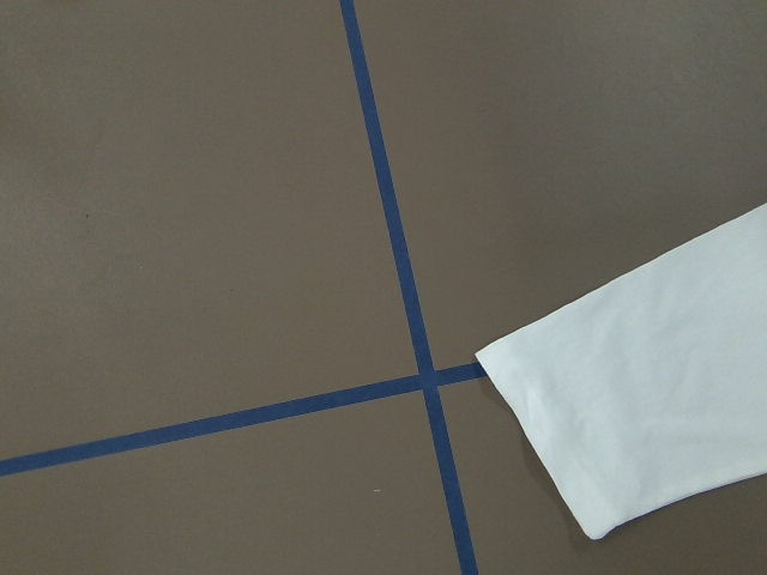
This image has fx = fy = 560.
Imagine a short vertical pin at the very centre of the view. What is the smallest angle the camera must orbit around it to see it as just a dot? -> About 12°.
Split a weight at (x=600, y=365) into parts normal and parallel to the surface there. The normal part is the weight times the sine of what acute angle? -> About 90°.
